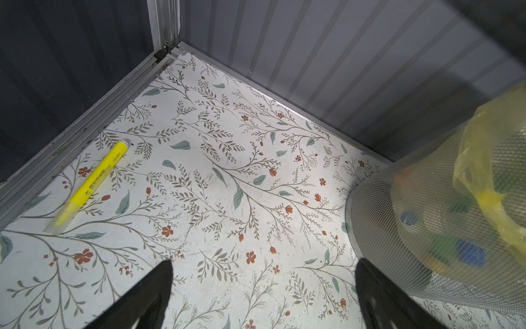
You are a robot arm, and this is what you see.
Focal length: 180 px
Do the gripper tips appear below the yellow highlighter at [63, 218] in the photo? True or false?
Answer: true
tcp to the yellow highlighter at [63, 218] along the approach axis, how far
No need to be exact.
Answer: about 4in
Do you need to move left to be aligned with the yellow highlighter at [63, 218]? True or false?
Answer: true
